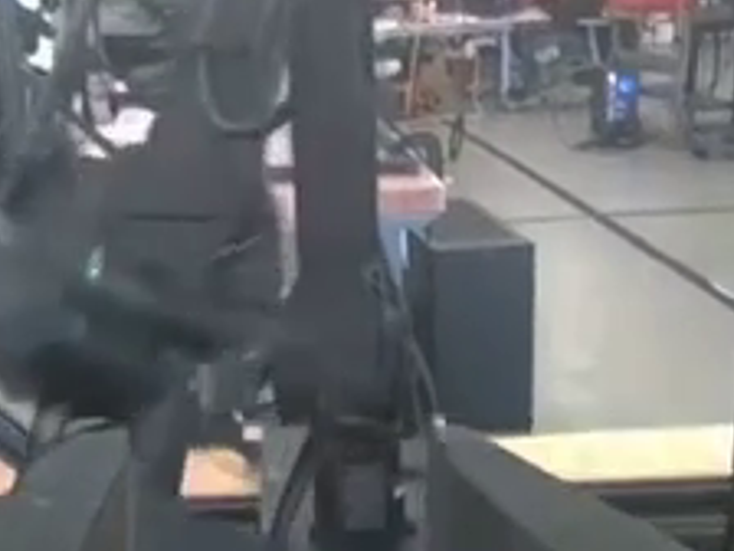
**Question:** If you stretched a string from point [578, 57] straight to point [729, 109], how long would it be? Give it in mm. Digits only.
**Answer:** 731

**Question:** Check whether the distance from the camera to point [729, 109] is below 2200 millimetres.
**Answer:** nope

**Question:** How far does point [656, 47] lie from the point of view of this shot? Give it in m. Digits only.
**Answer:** 5.185

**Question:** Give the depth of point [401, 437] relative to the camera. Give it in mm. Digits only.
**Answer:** 655

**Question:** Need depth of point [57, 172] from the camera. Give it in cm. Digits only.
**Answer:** 32.3

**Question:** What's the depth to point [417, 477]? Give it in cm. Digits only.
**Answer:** 65.8

